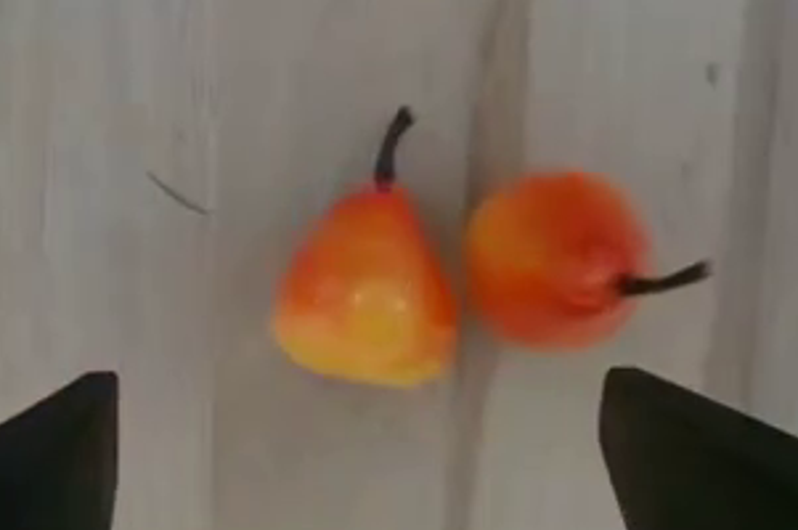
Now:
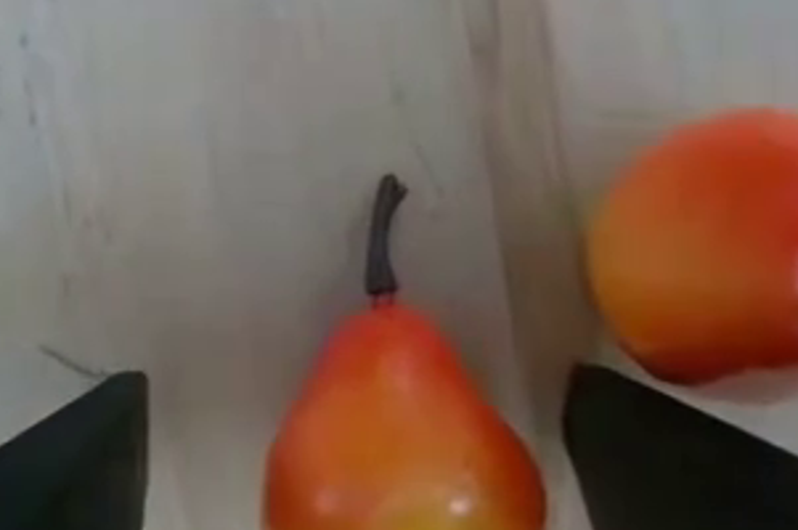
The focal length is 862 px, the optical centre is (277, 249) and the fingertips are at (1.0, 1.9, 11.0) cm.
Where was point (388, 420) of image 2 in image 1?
[370, 250]
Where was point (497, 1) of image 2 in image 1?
[498, 23]
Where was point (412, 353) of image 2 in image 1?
[392, 218]
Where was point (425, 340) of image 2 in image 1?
[402, 214]
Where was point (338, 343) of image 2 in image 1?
[347, 206]
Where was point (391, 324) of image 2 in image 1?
[384, 198]
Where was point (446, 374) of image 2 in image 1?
[411, 236]
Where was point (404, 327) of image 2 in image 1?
[391, 203]
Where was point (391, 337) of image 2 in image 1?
[381, 207]
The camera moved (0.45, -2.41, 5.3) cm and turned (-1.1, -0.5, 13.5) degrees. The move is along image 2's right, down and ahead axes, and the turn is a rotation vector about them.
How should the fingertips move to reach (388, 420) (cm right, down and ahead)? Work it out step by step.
Same point in image 1: (370, 250)
Lens distortion: small
Without the rotation = (370, 250) rotated by (1.1, 0.5, -13.5) degrees = (373, 211)
Parallax in y = 211 − 420 = -209 px
Pixels from centre = 211 − 249 = -38 px
Depth = (focal length × move down − pixels from centre × move ahead) ÷ parallax = (862 × (-2.41) − (-38) × 5.3) ÷ (-209) = (-2077.42 − (-201.4)) ÷ (-209) = -1876.02 ÷ (-209) = 9.0 cm
Right of the camera = (x − centre x) × depth ÷ focal length = (388 − 277) × 9.0 ÷ 862 = 1.2 cm
Down from the camera = (y − centre y) × depth ÷ focal length = (420 − 249) × 9.0 ÷ 862 = 1.8 cm
From the fingertips = (right, down, depth) − fingertips = (1.2, 1.8, 9.0) − (1.0, 1.9, 11.0) = (0.2, -0.1, -2.0) cm
Would closing now pinch that exact spot? yes
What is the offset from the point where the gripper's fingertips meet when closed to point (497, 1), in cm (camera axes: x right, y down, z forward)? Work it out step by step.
Same point in image 1: (498, 23)
Lens distortion: small
Without the rotation = (498, 23) rotated by (1.1, 0.5, -13.5) degrees = (446, -42)
Parallax in x = 446 − 497 = -51 px
Pixels from centre = 446 − 277 = 169 px
Depth = (focal length × move right − pixels from centre × move ahead) ÷ parallax = (862 × 0.45 − 169 × 5.3) ÷ (-51) = (387.9 − 895.7) ÷ (-51) = -507.8 ÷ (-51) = 10.0 cm
Right of the camera = (x − centre x) × depth ÷ focal length = (497 − 277) × 10.0 ÷ 862 = 2.6 cm
Down from the camera = (y − centre y) × depth ÷ focal length = (1 − 249) × 10.0 ÷ 862 = -2.9 cm
From the fingertips = (right, down, depth) − fingertips = (2.6, -2.9, 10.0) − (1.0, 1.9, 11.0) = (1.6, -4.8, -1.0) cm
Would closing now pinch that exact spot? no
